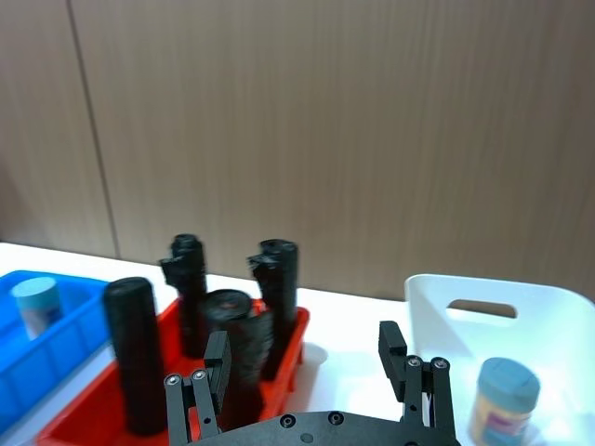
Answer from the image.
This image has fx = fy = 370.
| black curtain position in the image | not in this picture |
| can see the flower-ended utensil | NO |
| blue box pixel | (36, 303) |
